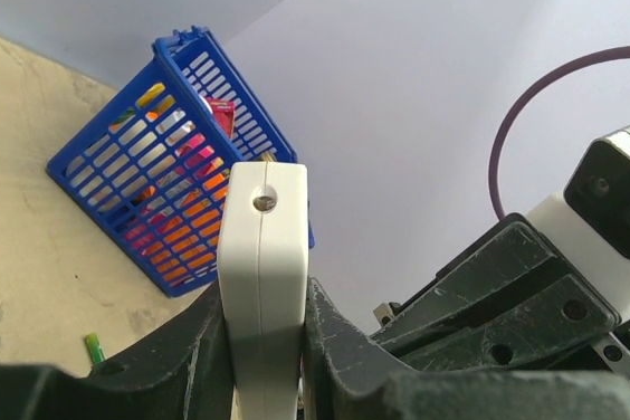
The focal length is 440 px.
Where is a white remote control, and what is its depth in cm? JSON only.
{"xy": [263, 299], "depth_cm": 9.8}
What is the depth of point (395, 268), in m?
0.83
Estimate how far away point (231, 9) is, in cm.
84.0
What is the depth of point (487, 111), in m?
0.79
